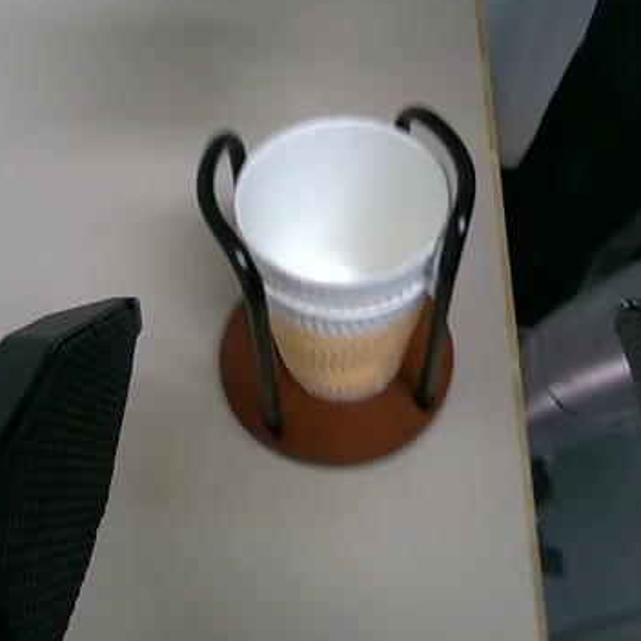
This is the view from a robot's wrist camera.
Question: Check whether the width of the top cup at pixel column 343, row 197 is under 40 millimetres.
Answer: No

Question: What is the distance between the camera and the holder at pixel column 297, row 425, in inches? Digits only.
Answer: 12.0

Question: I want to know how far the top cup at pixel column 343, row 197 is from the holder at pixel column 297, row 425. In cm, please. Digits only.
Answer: 10.8

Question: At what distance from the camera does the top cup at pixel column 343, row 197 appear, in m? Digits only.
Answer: 0.248

